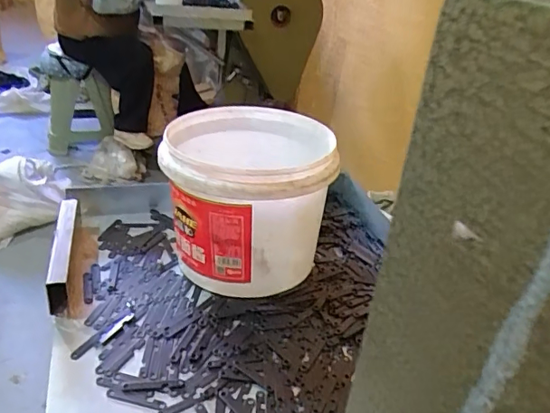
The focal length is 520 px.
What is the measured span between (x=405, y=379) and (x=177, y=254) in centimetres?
54.2

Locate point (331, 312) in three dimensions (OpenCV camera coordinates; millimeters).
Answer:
(60, 112, 546)

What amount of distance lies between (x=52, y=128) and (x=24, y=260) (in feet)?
3.32

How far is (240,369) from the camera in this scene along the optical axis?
468mm

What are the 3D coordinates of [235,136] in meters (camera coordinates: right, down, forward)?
(-0.048, -0.085, 0.625)

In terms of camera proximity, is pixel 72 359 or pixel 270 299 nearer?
pixel 72 359

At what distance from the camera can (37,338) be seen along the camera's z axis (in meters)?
1.75

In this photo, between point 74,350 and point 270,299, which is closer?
point 74,350

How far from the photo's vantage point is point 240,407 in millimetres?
436

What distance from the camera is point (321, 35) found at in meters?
2.55

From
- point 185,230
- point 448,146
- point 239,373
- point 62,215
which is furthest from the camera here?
point 62,215

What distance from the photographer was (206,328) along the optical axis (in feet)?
1.69

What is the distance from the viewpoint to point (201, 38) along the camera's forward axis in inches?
100.90

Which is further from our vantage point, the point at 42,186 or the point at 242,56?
the point at 242,56

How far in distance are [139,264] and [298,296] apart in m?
0.19

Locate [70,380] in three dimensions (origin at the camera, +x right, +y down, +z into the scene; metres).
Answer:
(-0.177, 0.150, 0.445)

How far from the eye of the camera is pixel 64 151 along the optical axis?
2604 mm

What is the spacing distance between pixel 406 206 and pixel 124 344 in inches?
17.62

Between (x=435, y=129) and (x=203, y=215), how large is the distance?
17.37 inches

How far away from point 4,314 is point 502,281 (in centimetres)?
197.0

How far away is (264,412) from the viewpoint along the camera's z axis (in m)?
0.43

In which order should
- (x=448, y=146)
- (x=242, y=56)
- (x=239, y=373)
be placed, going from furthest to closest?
(x=242, y=56) → (x=239, y=373) → (x=448, y=146)

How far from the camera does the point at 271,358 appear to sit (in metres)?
0.48
